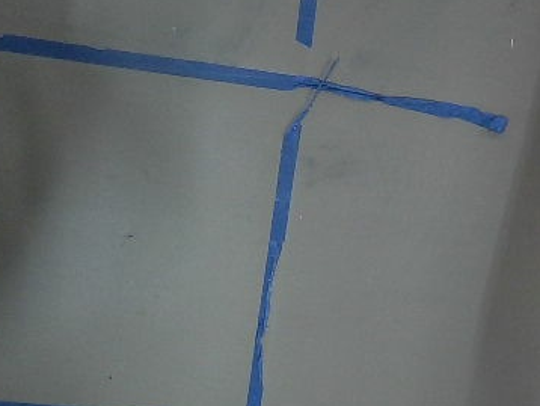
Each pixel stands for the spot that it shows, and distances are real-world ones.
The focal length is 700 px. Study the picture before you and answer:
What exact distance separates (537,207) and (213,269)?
21.6cm

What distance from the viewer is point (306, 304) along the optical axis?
462 millimetres

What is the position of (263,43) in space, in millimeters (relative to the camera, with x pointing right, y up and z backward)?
(-4, 95, -423)

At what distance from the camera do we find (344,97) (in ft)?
1.41

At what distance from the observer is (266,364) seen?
0.47 metres

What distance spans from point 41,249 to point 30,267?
1.4cm

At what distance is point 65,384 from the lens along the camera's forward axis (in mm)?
474

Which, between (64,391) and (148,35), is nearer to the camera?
(148,35)

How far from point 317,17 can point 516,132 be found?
145mm

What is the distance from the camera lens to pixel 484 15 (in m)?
0.42

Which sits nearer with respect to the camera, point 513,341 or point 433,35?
point 433,35

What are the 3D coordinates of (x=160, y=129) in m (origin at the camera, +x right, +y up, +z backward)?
(-0.066, 0.045, -0.435)

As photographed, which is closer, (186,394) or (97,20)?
(97,20)

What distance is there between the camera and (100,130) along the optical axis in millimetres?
435

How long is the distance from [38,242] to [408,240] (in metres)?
0.23

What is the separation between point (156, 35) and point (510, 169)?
0.23 metres

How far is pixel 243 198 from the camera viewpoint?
44.5 cm

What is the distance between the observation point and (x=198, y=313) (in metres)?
0.46

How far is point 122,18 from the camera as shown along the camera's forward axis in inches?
16.55

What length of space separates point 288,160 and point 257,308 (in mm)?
101

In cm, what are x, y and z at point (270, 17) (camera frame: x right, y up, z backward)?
(0.1, 11.0, -42.0)
